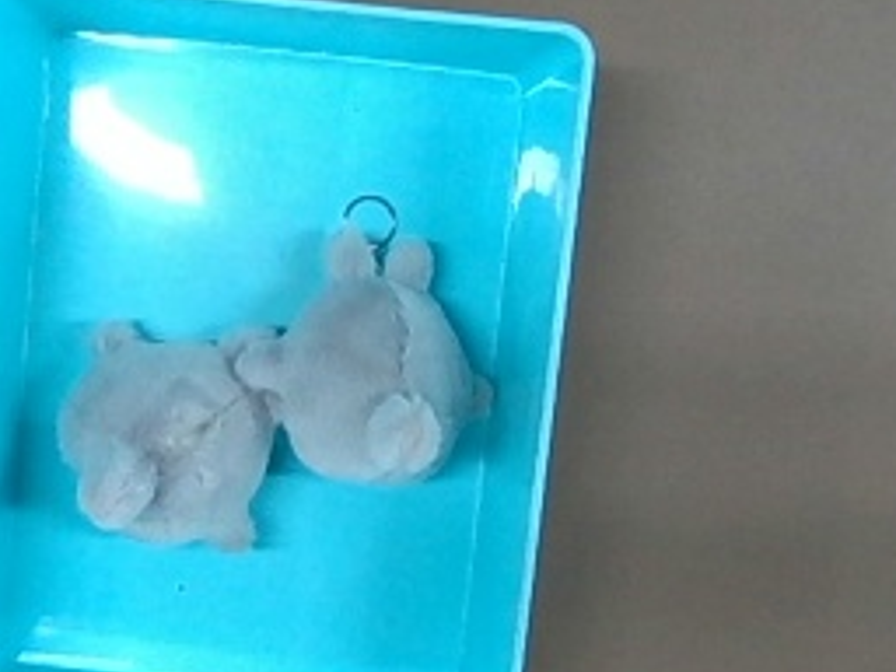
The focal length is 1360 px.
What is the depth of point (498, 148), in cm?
63.4
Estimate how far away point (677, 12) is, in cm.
63.1
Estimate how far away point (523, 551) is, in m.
0.554
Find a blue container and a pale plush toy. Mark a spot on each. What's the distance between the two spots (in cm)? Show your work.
Blue container: at (173, 141), depth: about 62.9 cm
Pale plush toy: at (166, 439), depth: about 57.2 cm
Offset across the image: about 13.3 cm
Depth offset = 62.9 - 57.2 = 5.7 cm
Straight-line distance = sqrt(offset across the image^2 + depth offset^2) = sqrt(13.3^2 + 5.7^2) = 14.5 cm
